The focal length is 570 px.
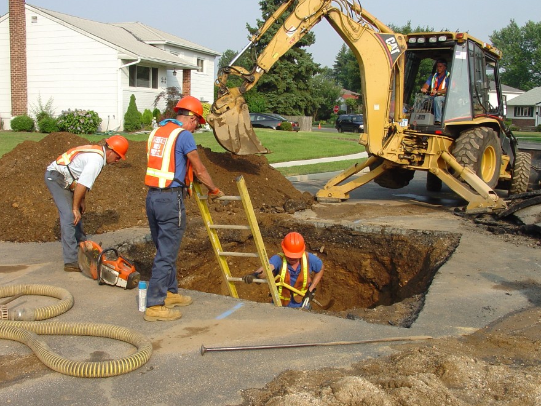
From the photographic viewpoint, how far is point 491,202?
1043 cm

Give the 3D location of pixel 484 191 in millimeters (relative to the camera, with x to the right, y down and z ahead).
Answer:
(3960, -212, 10593)

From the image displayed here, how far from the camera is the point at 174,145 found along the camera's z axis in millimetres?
5398

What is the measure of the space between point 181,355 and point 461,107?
27.7ft

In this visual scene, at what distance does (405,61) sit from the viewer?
11.8 metres

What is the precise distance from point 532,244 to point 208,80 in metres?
30.1

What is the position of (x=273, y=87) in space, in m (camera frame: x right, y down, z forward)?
(0.24, -10.14, 49.58)

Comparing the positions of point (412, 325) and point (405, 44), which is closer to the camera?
point (412, 325)

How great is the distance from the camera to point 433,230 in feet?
30.7

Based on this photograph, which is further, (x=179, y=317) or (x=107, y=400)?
(x=179, y=317)

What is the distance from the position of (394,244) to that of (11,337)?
6.10 meters

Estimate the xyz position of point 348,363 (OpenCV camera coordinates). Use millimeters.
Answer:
(608, 1257, 4460)

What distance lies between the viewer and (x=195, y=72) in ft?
114

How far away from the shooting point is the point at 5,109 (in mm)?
29223

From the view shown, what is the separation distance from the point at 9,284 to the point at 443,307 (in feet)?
15.6

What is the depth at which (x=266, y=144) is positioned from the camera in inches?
972

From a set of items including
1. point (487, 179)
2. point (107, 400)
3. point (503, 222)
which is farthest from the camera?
point (487, 179)

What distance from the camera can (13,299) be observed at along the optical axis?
18.7 ft

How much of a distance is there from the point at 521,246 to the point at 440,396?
5410 mm

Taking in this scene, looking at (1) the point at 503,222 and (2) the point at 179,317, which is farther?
(1) the point at 503,222

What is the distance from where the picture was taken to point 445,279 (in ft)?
22.4

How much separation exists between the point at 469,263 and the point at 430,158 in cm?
402

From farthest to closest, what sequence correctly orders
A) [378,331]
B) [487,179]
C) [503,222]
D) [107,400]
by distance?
[487,179] > [503,222] > [378,331] > [107,400]
